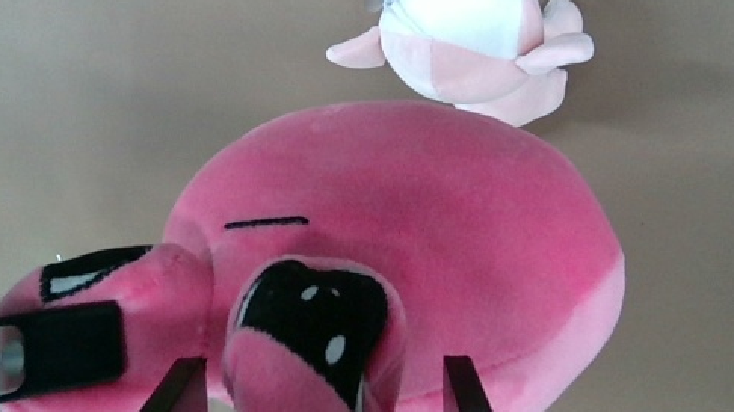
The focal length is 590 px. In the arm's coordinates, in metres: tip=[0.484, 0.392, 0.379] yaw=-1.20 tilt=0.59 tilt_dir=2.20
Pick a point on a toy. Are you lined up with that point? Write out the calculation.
Toy: at (449, 212)
Where the gripper would land: (323, 379)
Error right in the picture ~ 0.018 m
Error up in the picture ~ 0.041 m
Picture right, in the arm's axes = (cos(yaw), sin(yaw)) = (cos(-1.20), sin(-1.20)) = (0.362, -0.932)
Picture up, in the arm's axes = (-sin(yaw), cos(yaw)) = (0.932, 0.362)
Move = error right * picture right + error up * picture up = 0.018 * (0.362, -0.932) + 0.041 * (0.932, 0.362) = (0.045, -0.002) m
Target = tip + move = (0.484, 0.392) + (0.045, -0.002) = (0.529, 0.390) m
Distance to move = sqrt(0.045**2 + (-0.002)**2) = 0.045 m
Lined up (within 0.02 m)? 0.045 >= 0.02, so no
